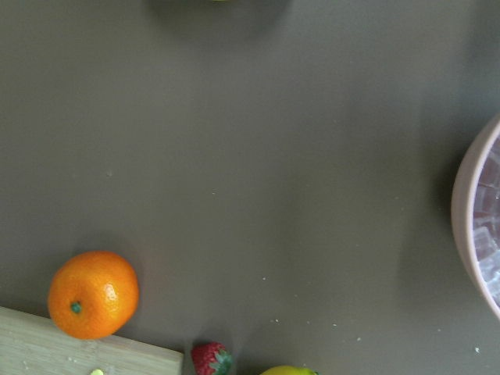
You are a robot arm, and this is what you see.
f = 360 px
the orange_width - 7.7 cm
the orange distance from lens - 30.5 cm
